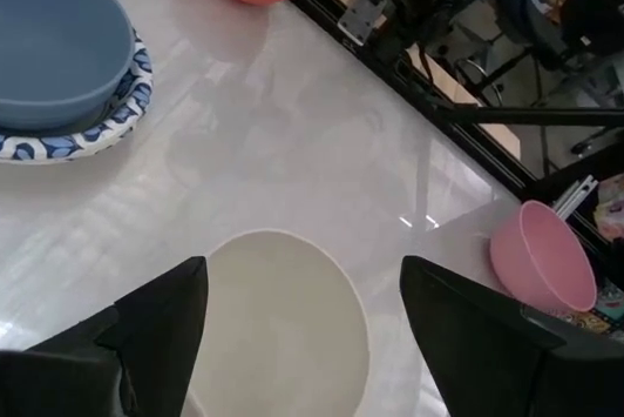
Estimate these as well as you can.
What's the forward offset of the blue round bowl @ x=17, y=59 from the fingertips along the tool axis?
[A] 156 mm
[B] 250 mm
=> B
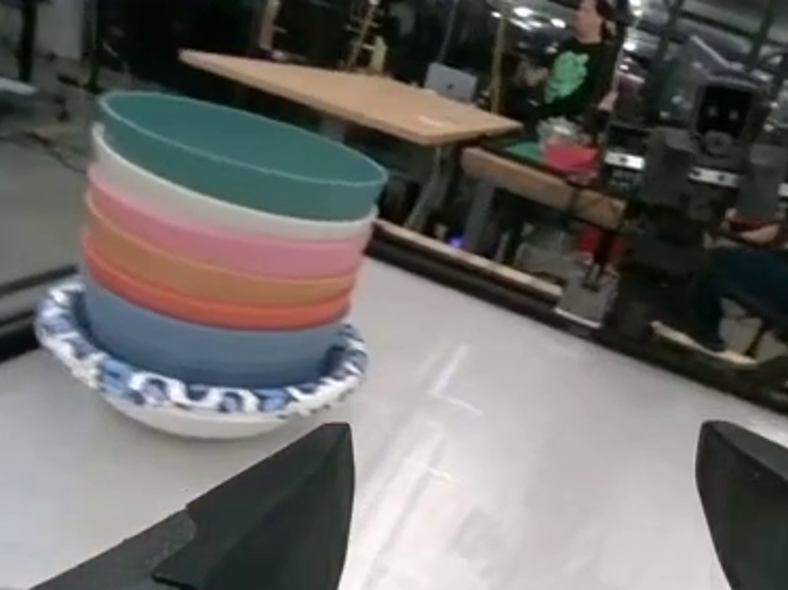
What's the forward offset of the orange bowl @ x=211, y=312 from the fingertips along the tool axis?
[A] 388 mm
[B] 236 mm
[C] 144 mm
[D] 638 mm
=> B
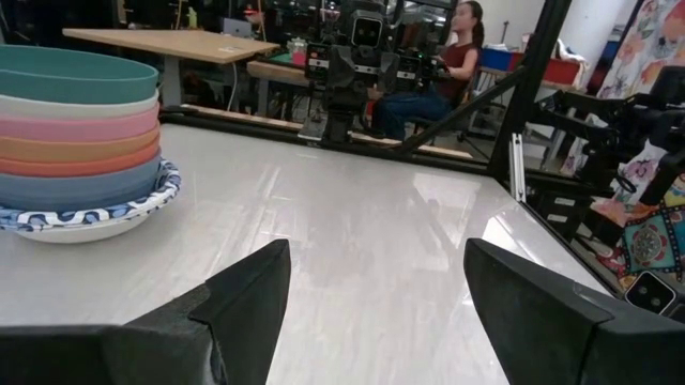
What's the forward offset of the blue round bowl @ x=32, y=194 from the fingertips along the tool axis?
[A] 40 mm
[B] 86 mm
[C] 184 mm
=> C
